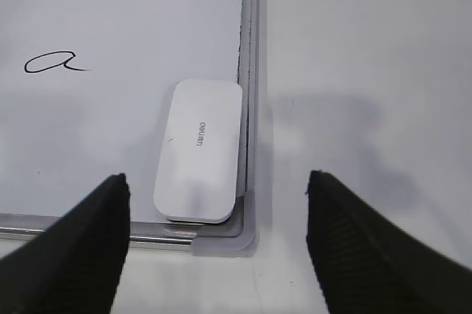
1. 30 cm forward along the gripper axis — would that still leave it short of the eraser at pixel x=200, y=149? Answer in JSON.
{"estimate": false}
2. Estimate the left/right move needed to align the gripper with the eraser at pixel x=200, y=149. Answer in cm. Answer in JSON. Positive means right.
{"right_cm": -1.0}
